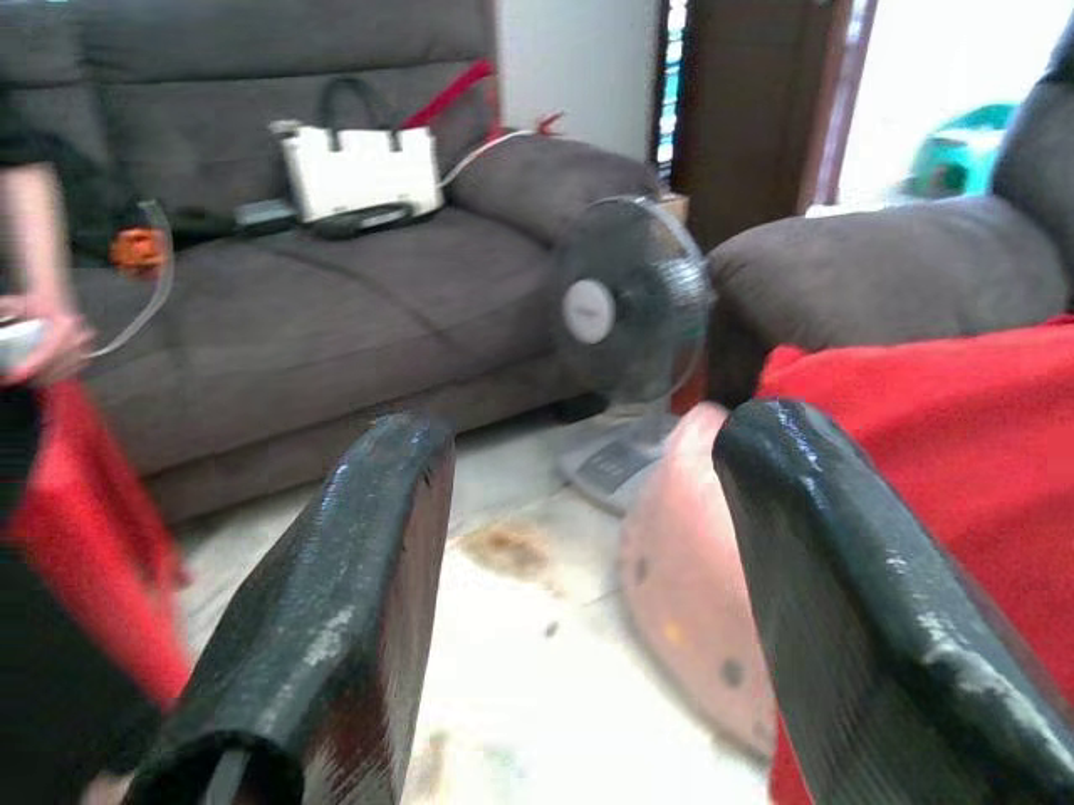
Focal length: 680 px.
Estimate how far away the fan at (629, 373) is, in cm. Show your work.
Real span ~ 54.0 cm
Edge pixels: (622, 512), (639, 199)
Apparent span = sqrt((639 - 622)**2 + (512 - 199)**2) = 313 px
Distance = focal length * real span / apparent span = 680 * 54.0 / 313 = 117.3 cm
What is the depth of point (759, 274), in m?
0.881
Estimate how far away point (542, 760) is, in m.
0.865
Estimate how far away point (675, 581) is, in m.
0.918
